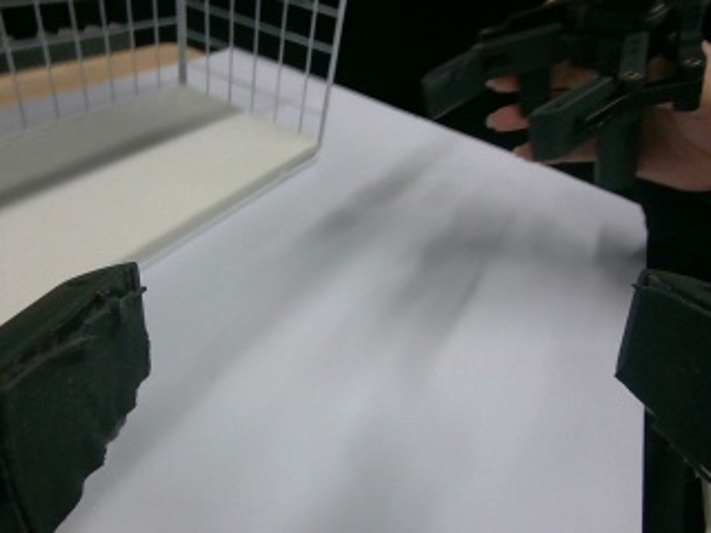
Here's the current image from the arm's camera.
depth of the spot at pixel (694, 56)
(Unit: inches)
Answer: 8.4 in
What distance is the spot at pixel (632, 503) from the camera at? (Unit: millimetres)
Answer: 219 mm
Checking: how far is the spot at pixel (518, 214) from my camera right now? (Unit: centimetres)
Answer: 40.9 cm
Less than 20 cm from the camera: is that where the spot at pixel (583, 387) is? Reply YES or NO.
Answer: NO
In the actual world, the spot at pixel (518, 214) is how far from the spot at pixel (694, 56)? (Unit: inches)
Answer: 8.0 in
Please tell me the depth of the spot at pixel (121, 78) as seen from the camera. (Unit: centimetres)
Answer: 44.8 cm
